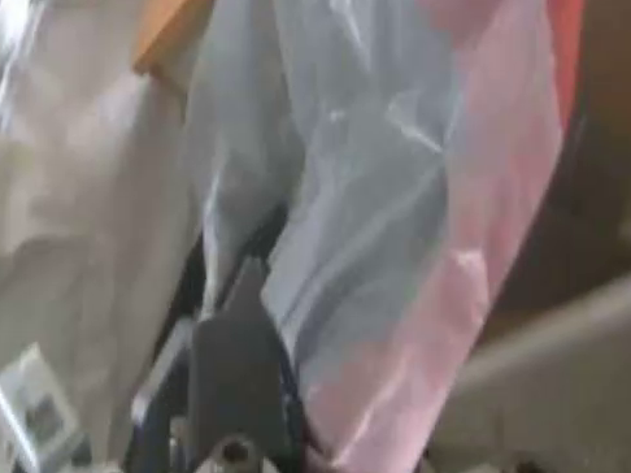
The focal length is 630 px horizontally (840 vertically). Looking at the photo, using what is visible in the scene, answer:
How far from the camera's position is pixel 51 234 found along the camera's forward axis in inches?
14.44

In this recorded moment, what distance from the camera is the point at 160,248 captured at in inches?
17.48

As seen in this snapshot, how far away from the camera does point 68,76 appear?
494 mm

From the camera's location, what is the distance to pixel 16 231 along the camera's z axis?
0.353 meters

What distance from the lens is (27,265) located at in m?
0.355

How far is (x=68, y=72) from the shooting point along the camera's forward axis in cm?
49.5

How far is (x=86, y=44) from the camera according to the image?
0.517m

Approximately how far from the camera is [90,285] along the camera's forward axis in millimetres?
384

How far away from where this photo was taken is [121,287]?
0.408 metres
